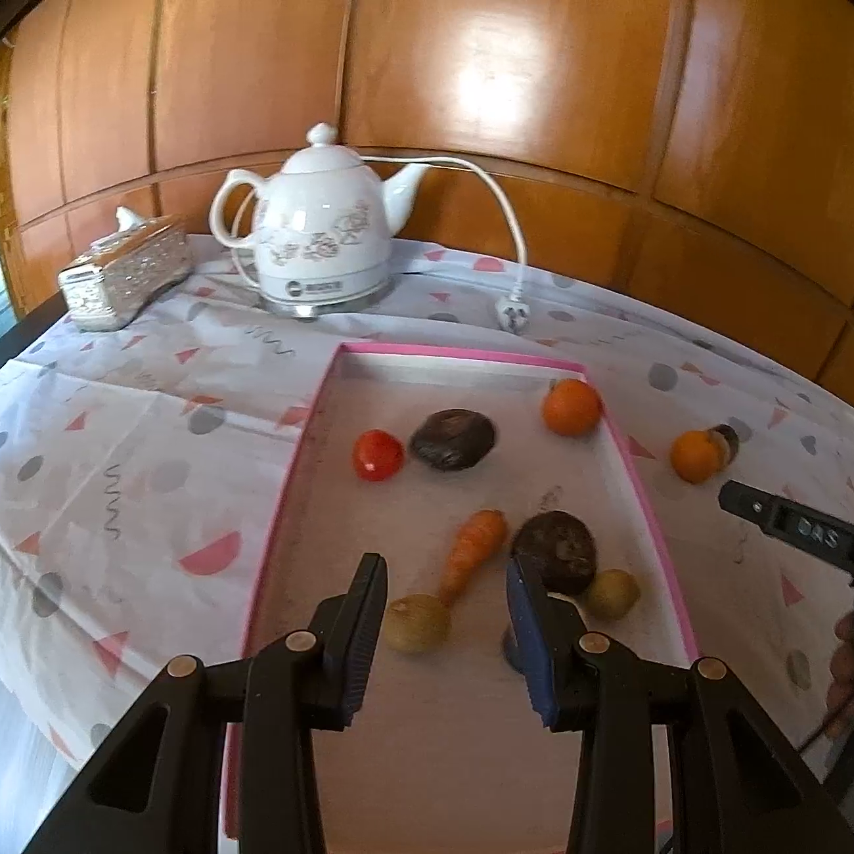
Operator: Would the gripper, opening to 6 centimeters, be too small for the red fruit seen at (376, 452)? Return a boolean.
Robot: false
Operator: Which way, closer to the camera or farther from it, must the small tan round fruit seen at (416, 624) be carried to arrive at the white electric kettle?
Robot: farther
Operator: Which way must the small tan round fruit seen at (416, 624) move to reach the dark brown fruit seen at (555, 540), left or right?
Robot: right
Operator: Where the dark brown fruit seen at (555, 540) is the reference, is the white electric kettle right or left of it in the photo?
Robot: left
Operator: For the red fruit seen at (376, 452) to end up at the dark brown fruit seen at (555, 540), does it shift right or left?
Robot: right
Operator: which direction in depth does the white electric kettle travel to get to the dark brown fruit seen at (555, 540): farther from the camera or closer to it?
Robot: closer
